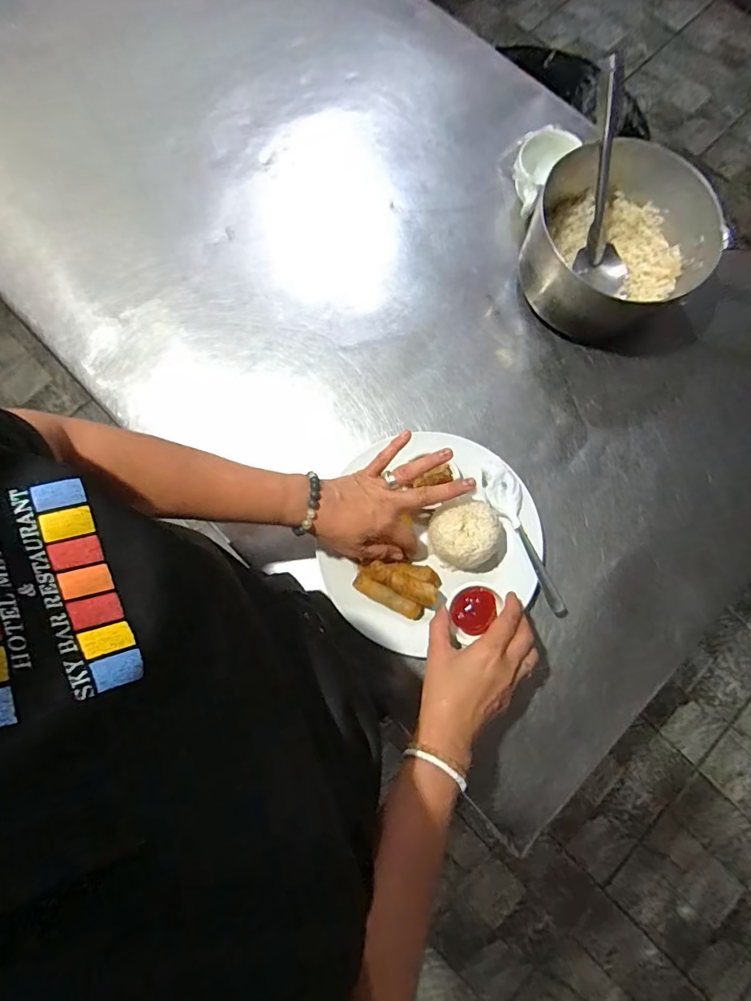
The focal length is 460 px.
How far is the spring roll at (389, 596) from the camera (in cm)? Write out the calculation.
Edges: (354, 580), (421, 617)
True size parallel to the image plane ≈ 8.6 cm
Size in the image = √((421 − 354)² + (617 − 580)²) = 77 px
Distance from the camera = focal length × true size ÷ size in the image = 460 × 8.6 ÷ 77 = 51.4 cm
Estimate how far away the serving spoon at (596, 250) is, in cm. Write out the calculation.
Edges: (607, 56), (607, 295)
True size parallel to the image plane ≈ 28.7 cm
Size in the image = 295 − 56 = 239 px
Distance from the camera = focal length × true size ÷ size in the image = 460 × 28.7 ÷ 239 = 55.2 cm
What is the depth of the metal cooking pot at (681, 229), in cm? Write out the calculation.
Edges: (520, 247), (725, 247)
True size parallel to the image plane ≈ 26.1 cm
Size in the image = 725 − 520 = 205 px
Distance from the camera = focal length × true size ÷ size in the image = 460 × 26.1 ÷ 205 = 58.6 cm
